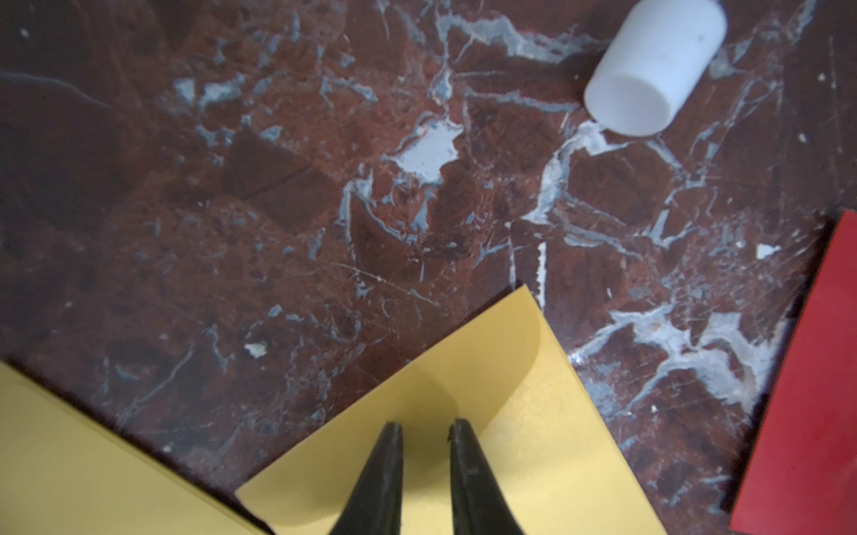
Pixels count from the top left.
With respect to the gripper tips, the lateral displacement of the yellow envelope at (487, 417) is 2.0 cm right.
